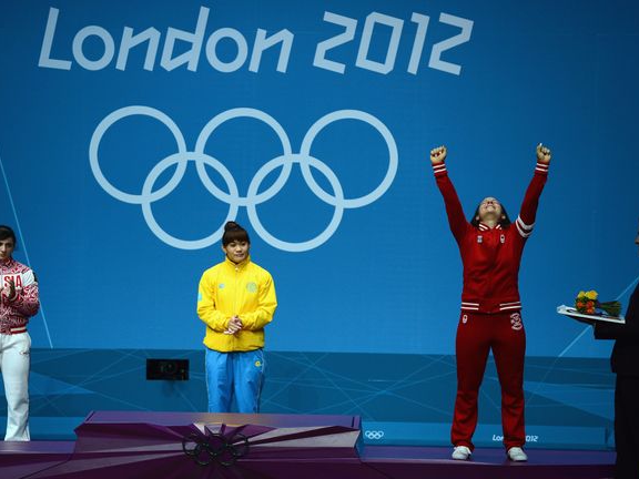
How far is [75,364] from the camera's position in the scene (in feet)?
50.6

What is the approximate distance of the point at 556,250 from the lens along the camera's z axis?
49.5 ft

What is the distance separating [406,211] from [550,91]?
146cm

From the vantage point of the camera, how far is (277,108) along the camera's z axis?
15348 mm

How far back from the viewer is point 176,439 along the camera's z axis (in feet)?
32.5

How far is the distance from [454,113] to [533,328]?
1791mm

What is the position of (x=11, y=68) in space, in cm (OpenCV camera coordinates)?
(-245, -136, 1535)

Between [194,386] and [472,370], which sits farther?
[194,386]

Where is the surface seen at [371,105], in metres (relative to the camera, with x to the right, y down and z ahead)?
(0.41, -1.05, 15.23)

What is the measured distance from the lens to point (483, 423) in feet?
49.8

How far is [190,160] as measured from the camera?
50.4 ft

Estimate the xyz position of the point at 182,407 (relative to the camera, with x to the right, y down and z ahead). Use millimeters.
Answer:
(-1091, 1338, 15387)

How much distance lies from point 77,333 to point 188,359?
35.9 inches

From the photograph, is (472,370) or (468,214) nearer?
(472,370)

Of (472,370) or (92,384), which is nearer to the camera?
(472,370)

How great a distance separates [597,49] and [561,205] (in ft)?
4.07

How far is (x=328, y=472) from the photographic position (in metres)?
9.84

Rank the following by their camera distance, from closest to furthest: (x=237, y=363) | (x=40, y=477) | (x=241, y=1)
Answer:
1. (x=40, y=477)
2. (x=237, y=363)
3. (x=241, y=1)

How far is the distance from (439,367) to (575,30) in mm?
2830

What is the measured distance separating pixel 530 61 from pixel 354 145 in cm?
152

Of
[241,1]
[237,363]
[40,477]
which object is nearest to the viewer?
[40,477]

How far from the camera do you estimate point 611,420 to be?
49.5 ft

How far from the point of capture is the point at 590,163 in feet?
49.3
